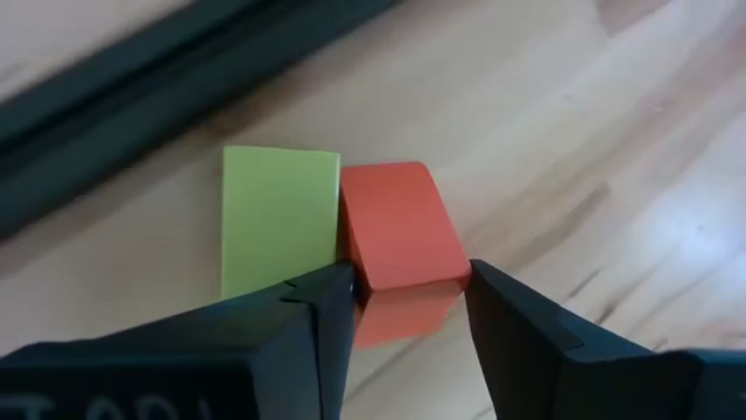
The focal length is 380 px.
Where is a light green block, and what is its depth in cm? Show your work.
Position in the image: (281, 222)
Opposite edges: (221, 222), (337, 226)
Apparent span = sqrt((337 - 221)**2 + (226 - 222)**2) = 116 px
Physical span ~ 2.7 cm
Distance = focal length * physical span / apparent span = 380 * 2.7 / 116 = 8.8 cm
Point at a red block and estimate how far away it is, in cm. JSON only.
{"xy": [396, 228], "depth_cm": 9.9}
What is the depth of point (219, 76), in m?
0.09
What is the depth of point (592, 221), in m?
0.14
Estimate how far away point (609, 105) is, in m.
0.14
